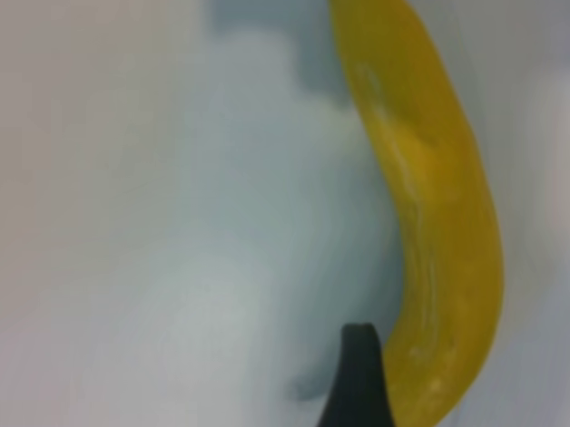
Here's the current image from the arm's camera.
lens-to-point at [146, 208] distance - 22.7 centimetres
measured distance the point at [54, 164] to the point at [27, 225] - 3.3 centimetres
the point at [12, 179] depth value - 22.6 centimetres
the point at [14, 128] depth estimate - 22.2 centimetres
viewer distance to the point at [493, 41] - 20.2 centimetres
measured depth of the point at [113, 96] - 22.1 centimetres
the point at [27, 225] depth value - 23.0 centimetres
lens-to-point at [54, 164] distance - 22.6 centimetres
